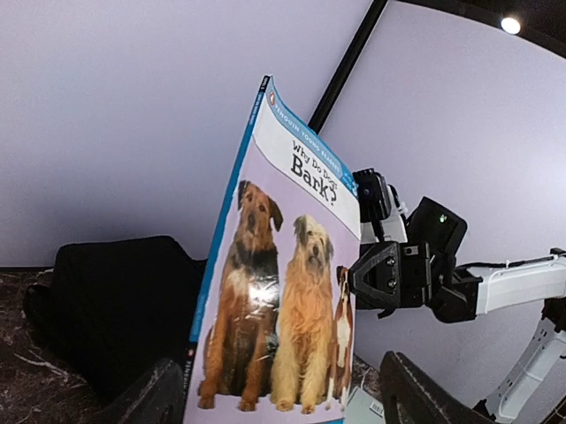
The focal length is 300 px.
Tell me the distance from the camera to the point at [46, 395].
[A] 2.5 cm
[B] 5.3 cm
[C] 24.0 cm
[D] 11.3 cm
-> [C]
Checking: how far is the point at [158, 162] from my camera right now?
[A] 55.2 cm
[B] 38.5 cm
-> [A]
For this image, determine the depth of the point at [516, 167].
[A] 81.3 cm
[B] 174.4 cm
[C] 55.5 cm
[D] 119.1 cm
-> [C]
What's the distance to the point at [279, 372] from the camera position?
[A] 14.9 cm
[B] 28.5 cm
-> [A]
